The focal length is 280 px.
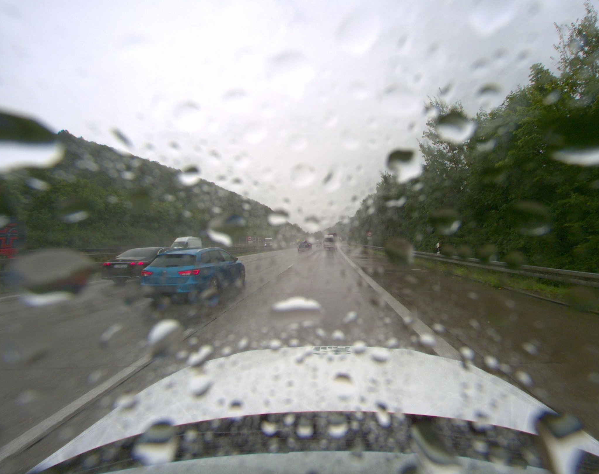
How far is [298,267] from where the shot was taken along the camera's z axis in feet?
54.2

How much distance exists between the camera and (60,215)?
43985 mm

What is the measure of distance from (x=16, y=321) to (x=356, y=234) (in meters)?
40.7

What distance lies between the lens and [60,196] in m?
43.2

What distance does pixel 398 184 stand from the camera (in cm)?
3599

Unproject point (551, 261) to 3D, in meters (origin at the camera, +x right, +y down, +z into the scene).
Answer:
(10.83, 1.04, 11.24)

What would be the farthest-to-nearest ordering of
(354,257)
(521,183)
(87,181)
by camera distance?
(87,181) → (354,257) → (521,183)

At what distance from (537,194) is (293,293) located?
1192cm

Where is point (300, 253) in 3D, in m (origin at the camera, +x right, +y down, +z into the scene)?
(0.39, 2.47, 43.53)

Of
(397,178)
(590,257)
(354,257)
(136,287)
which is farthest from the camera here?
(354,257)

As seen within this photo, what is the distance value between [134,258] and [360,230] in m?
39.8

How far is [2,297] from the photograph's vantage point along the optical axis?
942cm

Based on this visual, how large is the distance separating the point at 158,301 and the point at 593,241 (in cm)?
1620

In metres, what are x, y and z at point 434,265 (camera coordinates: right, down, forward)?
(6.89, 1.42, 13.84)

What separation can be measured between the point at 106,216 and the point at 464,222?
5612 centimetres

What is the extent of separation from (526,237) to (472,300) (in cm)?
880

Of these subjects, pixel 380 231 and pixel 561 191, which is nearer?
pixel 561 191

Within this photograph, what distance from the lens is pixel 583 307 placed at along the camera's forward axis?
527cm

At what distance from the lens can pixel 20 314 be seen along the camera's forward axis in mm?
6778

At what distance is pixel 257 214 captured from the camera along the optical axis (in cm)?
4595

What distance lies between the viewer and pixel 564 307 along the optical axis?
571 centimetres

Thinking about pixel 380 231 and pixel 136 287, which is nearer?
pixel 136 287

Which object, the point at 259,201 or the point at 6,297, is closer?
the point at 6,297
